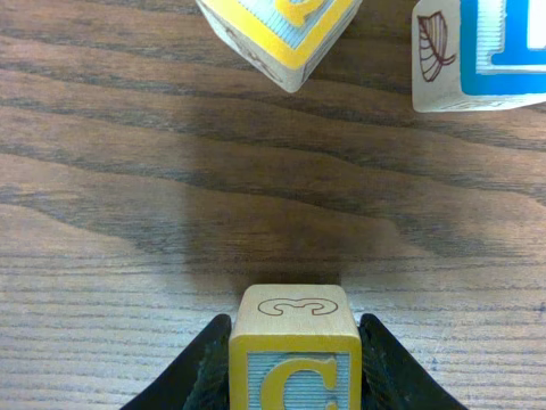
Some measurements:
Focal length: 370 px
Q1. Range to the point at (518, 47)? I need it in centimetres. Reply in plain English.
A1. The point at (518, 47) is at a depth of 7.3 cm.

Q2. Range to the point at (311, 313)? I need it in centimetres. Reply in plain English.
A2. The point at (311, 313) is at a depth of 8.6 cm.

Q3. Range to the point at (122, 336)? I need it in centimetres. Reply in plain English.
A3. The point at (122, 336) is at a depth of 11.7 cm.

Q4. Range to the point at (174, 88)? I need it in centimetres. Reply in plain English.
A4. The point at (174, 88) is at a depth of 10.7 cm.

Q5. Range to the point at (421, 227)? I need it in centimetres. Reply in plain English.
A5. The point at (421, 227) is at a depth of 11.1 cm.

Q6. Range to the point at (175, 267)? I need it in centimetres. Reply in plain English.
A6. The point at (175, 267) is at a depth of 11.4 cm.

